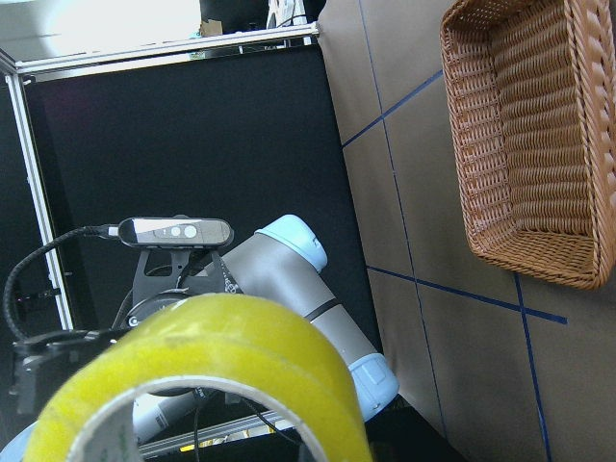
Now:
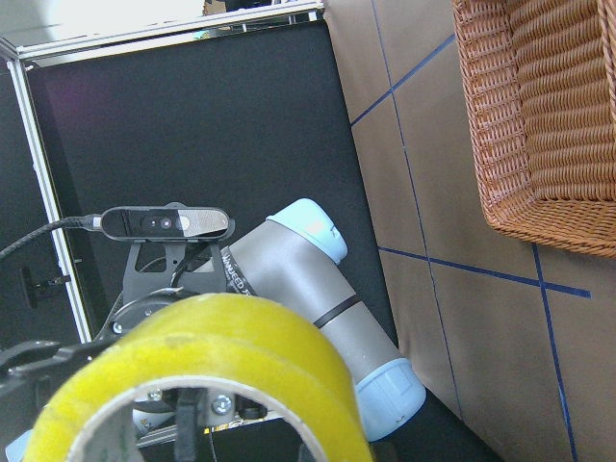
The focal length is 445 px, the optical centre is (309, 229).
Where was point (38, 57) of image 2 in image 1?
[36, 72]
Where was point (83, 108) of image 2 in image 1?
[79, 122]
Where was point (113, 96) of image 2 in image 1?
[109, 112]
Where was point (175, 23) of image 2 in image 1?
[174, 43]
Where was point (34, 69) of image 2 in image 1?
[32, 84]
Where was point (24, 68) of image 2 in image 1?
[22, 83]
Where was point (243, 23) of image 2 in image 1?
[239, 45]
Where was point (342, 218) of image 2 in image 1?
[331, 235]
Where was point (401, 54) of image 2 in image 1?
[392, 83]
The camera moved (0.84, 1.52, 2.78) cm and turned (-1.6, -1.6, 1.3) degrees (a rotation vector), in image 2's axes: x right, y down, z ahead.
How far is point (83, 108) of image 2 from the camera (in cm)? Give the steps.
In image 1: (79, 122)
Lens distortion: small
With the camera's turn undone = (79, 122) rotated by (1.6, 1.6, -1.3) degrees = (91, 115)
Disparity in x = 91 − 83 = 8 px, too small to triangulate
Depth by eye ≈ 133.1 cm
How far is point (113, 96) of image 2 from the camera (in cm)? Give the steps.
In image 1: (109, 112)
Lens distortion: small
With the camera's turn undone = (109, 112) rotated by (1.6, 1.6, -1.3) degrees = (120, 105)
Disparity in y = 105 − 96 = 9 px, too small to triangulate
Depth by eye ≈ 134.0 cm
